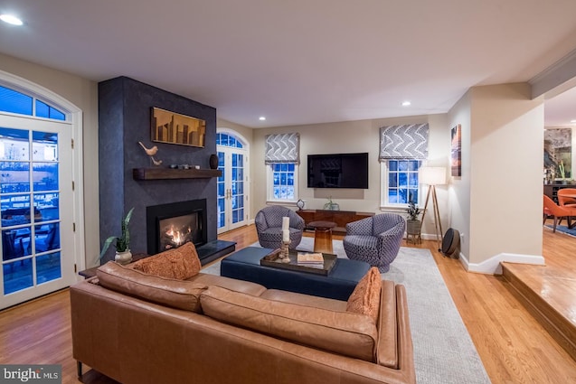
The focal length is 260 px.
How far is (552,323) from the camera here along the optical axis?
2398 millimetres

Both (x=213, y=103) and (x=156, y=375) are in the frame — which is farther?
(x=213, y=103)

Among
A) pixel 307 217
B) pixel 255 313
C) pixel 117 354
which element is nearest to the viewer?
pixel 255 313

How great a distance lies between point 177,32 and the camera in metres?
2.30

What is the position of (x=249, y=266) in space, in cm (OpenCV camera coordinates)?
(-42, 81, 283)

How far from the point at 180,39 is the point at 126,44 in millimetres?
574

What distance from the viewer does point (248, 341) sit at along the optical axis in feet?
4.00

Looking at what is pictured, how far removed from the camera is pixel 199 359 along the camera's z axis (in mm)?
1340

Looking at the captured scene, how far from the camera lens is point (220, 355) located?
4.22 ft

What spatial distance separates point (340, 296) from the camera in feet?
7.81

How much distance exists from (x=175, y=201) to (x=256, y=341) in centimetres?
346

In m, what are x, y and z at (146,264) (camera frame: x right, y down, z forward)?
(-1.12, 0.57, 2.09)

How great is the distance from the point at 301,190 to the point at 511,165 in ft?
13.6

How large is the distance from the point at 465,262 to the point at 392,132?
2948mm

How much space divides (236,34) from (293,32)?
0.51 m

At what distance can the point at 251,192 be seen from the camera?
23.8ft

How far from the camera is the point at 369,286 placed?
1521 millimetres

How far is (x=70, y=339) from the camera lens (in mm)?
2302

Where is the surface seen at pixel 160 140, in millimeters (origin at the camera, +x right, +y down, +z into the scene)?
(-1870, -755, 3865)

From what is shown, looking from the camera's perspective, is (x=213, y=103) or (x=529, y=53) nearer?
(x=529, y=53)

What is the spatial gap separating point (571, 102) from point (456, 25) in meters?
4.38

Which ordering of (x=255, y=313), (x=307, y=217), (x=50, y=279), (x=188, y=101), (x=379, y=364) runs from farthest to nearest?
(x=307, y=217) > (x=188, y=101) > (x=50, y=279) > (x=255, y=313) > (x=379, y=364)

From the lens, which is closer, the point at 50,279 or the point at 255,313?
the point at 255,313
